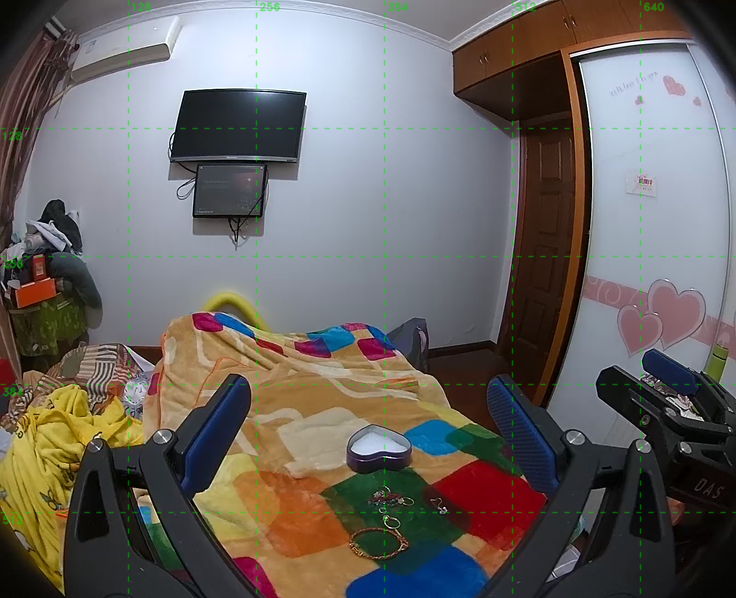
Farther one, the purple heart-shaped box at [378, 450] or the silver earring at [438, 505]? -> purple heart-shaped box
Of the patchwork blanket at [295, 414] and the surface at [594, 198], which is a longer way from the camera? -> surface at [594, 198]
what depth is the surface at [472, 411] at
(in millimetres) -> 1497
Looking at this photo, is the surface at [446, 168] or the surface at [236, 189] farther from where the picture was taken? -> surface at [446, 168]
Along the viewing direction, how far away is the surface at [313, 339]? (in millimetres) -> 1005
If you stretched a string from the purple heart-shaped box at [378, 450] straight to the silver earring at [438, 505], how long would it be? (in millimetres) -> 139
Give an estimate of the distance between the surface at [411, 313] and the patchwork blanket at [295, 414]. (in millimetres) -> 1546
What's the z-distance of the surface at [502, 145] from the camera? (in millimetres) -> 1929
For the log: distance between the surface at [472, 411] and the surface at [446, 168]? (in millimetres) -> 1601
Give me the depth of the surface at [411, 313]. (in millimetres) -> 1973
